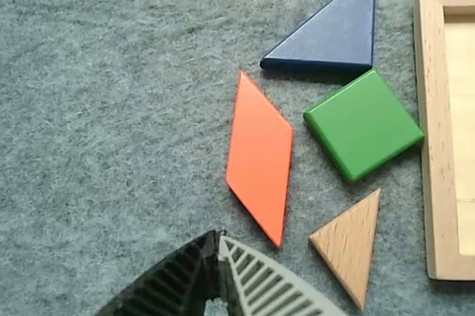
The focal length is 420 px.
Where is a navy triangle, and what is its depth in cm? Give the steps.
Position in the image: (335, 35)
Edges: (315, 13), (364, 71)
Size in the image = sqrt((364 - 315)**2 + (71 - 13)**2) = 76 px
Real size ~ 3.2 cm
Distance from the camera = focal length * real size / size in the image = 420 * 3.2 / 76 = 17.7 cm
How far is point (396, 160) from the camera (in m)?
0.178
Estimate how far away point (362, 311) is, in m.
0.169
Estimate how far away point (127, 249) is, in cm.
18.0
